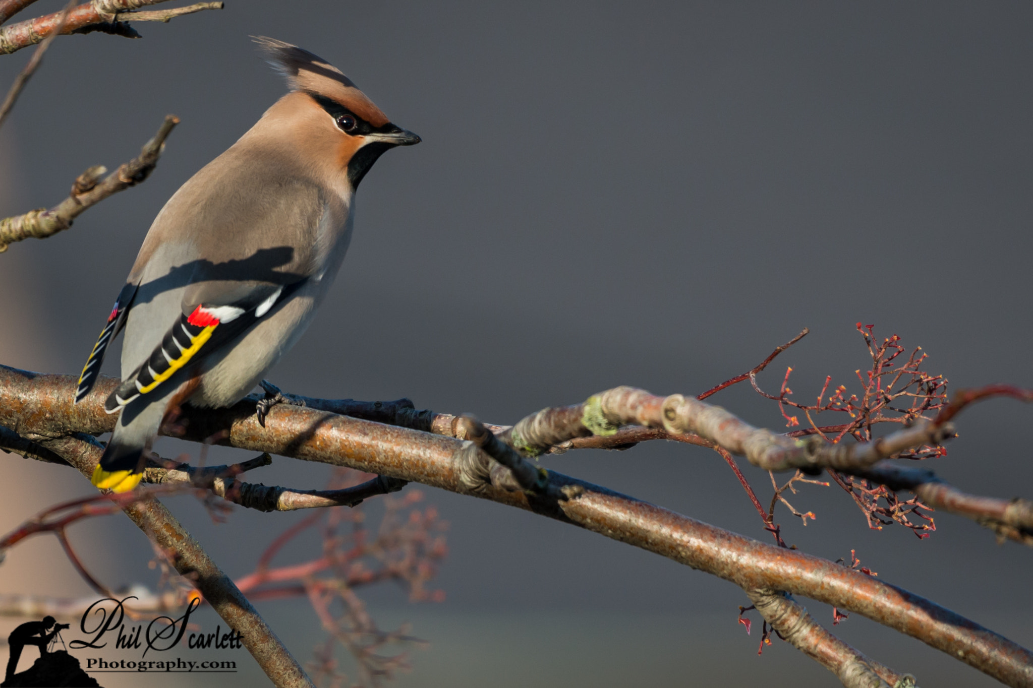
The waxwing bird seen at [240, 258] is at a depth of 45 cm.
The distance between the lens and the surface at [151, 391] is 42 cm.
The surface at [705, 417] lies at roughly 29 cm from the camera.
The surface at [286, 291] has a depth from the camera of 46 cm.
The estimated distance from the waxwing bird seen at [240, 258] to the surface at [705, 417] is 21 cm.
From the viewpoint of this photo, the surface at [196, 255] is 45 cm away.
The 3D distance between the surface at [286, 291] and the surface at [151, 391] comes to 6 cm.
